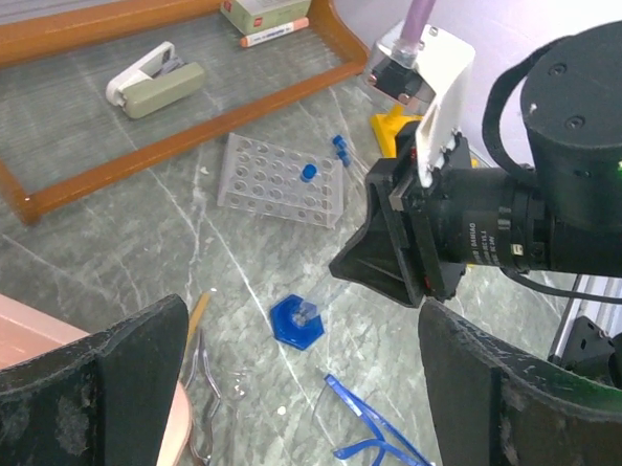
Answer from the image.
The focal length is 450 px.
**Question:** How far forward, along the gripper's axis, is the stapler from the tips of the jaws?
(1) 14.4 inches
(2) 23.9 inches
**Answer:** 1

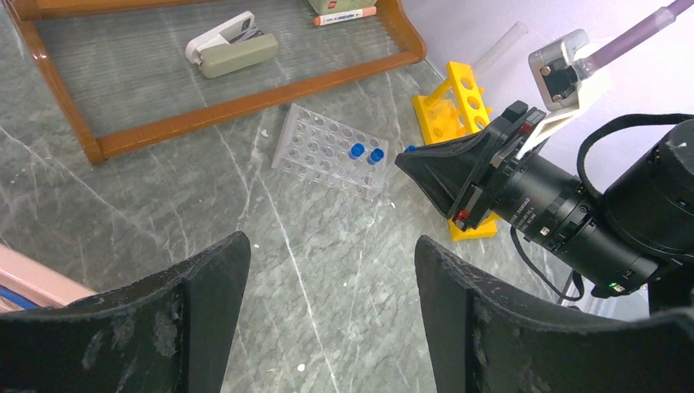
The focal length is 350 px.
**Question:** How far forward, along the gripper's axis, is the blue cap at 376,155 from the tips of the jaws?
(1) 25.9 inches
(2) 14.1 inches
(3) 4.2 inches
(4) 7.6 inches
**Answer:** 4

